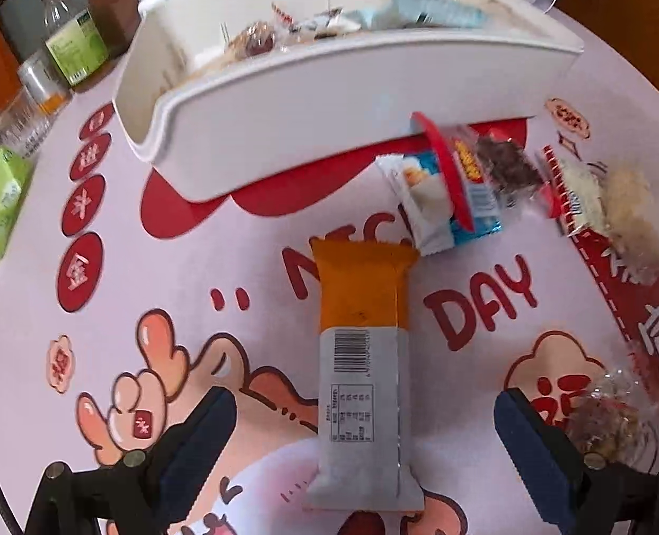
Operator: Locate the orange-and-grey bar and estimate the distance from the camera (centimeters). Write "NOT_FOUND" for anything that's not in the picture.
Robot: x=360, y=360, 13.3 cm
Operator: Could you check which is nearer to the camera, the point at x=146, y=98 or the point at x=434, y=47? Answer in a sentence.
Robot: Comparing the point at x=146, y=98 with the point at x=434, y=47, the nearer to the camera is the point at x=434, y=47.
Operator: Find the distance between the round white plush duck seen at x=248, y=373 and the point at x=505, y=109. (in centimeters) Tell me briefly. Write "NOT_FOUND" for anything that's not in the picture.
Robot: NOT_FOUND
